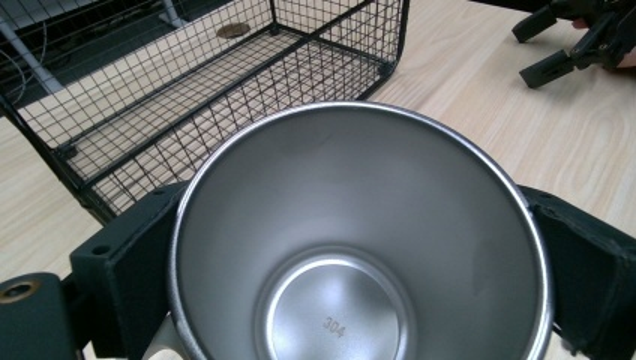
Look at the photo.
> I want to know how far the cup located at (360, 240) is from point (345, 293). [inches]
My estimate is 0.7 in.
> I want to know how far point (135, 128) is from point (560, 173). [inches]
My estimate is 15.8 in.
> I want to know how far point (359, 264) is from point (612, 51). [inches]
My estimate is 12.3 in.
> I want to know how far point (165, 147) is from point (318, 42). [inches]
My estimate is 9.4 in.
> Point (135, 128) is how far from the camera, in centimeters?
That's 33.9 cm.
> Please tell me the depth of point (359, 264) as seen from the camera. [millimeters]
Looks like 119 mm.
